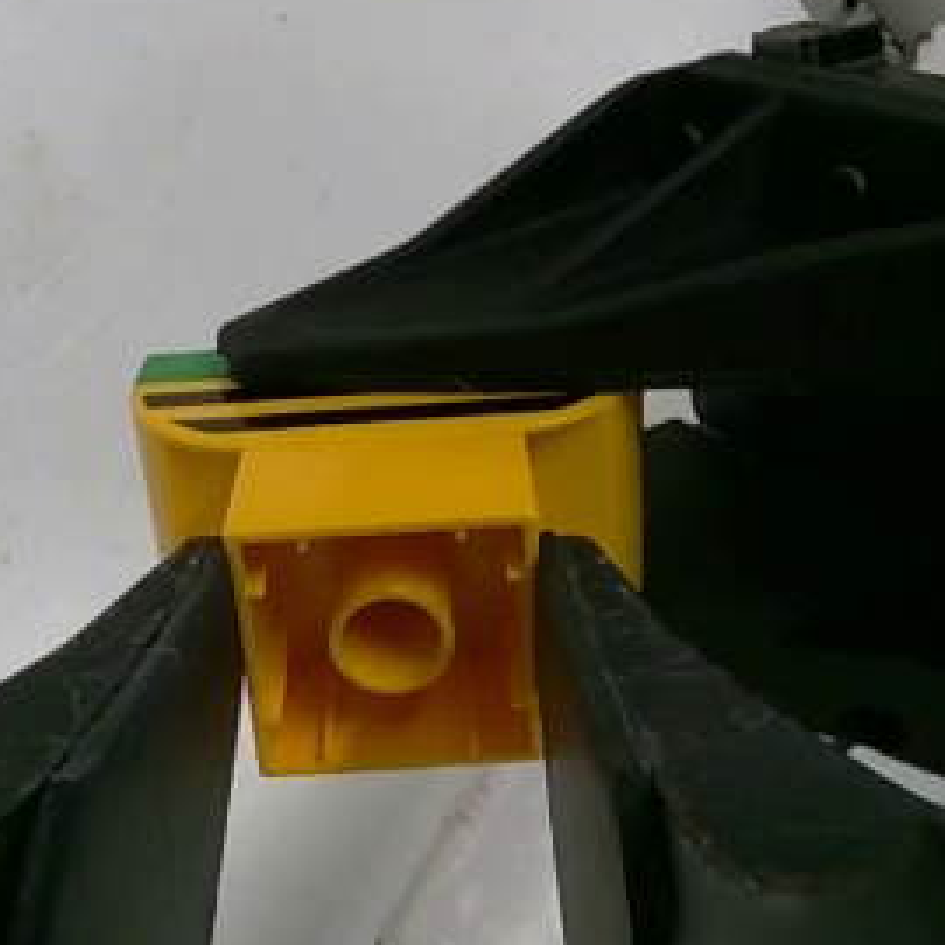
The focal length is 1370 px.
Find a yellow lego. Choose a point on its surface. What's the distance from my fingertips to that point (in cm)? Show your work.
Where the fingertips would meet: at (383, 564), depth ≈ 14.9 cm
Yellow lego: at (376, 519), depth ≈ 13.8 cm
Forward = object depth − fingertip depth = 13.8 − 14.9 = -1.1 cm
Right of the fingertips ≈ 0.0 cm
Down from the fingertips ≈ -0.6 cm
Total distance = √(forward² + right² + down²) = √((-1.1)² + 0.0² + (-0.6)²) = 1.3 cm
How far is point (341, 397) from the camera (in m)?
0.16
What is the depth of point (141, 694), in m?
0.10
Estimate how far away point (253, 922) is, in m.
0.42
